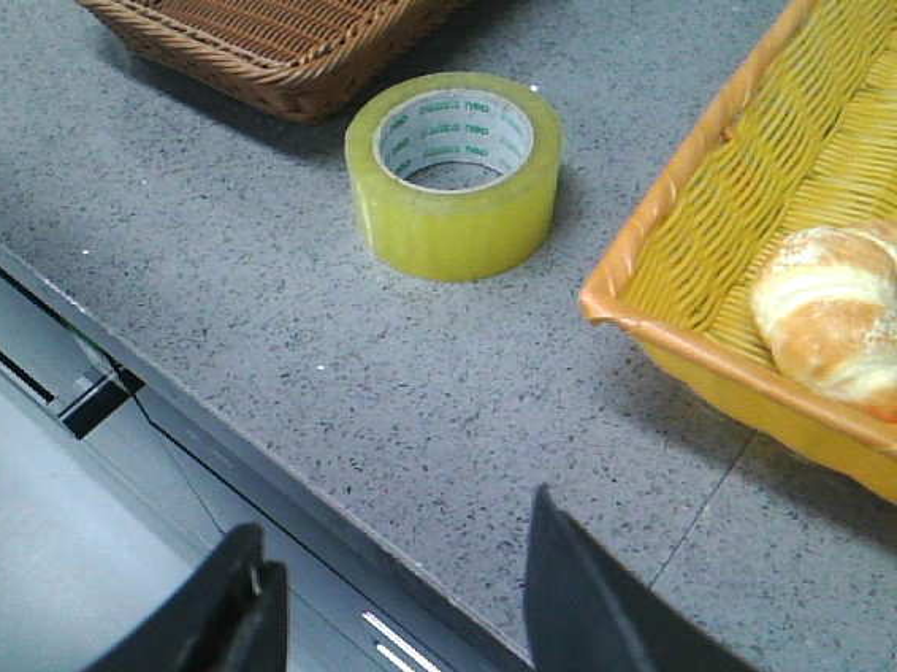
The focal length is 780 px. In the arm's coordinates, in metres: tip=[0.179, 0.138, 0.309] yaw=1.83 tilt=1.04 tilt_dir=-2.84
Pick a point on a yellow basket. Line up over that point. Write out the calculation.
Yellow basket: pixel (790, 151)
Where the gripper would land: below the picture
Gap right in the picture ~ 0.194 m
Gap up in the picture ~ 0.290 m
Picture right, in the arm's axes = (cos(yaw), sin(yaw)) = (cos(1.83), sin(1.83)) = (-0.256, 0.967)
Picture up, in the arm's axes = (-sin(yaw), cos(yaw)) = (-0.967, -0.256)
Move = gap right * picture right + gap up * picture up = 0.194 * (-0.256, 0.967) + 0.290 * (-0.967, -0.256) = (-0.330, 0.113) m
Goal = tip + move = (0.179, 0.138) + (-0.330, 0.113) = (-0.151, 0.251) m
Length of the move = sqrt((-0.330)**2 + 0.113**2) = 0.349 m
Lined up before moving (within 0.02 m)? 0.349 >= 0.02, so no
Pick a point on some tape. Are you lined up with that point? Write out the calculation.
Tape: pixel (469, 233)
Where the gripper would land: below the picture
Gap right in the picture ~ 0.026 m
Gap up in the picture ~ 0.239 m
Picture right, in the arm's axes = (cos(yaw), sin(yaw)) = (cos(1.83), sin(1.83)) = (-0.256, 0.967)
Picture up, in the arm's axes = (-sin(yaw), cos(yaw)) = (-0.967, -0.256)
Move = gap right * picture right + gap up * picture up = 0.026 * (-0.256, 0.967) + 0.239 * (-0.967, -0.256) = (-0.238, -0.036) m
Goal = tip + move = (0.179, 0.138) + (-0.238, -0.036) = (-0.059, 0.102) m
Length of the move = sqrt((-0.238)**2 + (-0.036)**2) = 0.241 m
Lined up (within 0.02 m)? 0.241 >= 0.02, so no
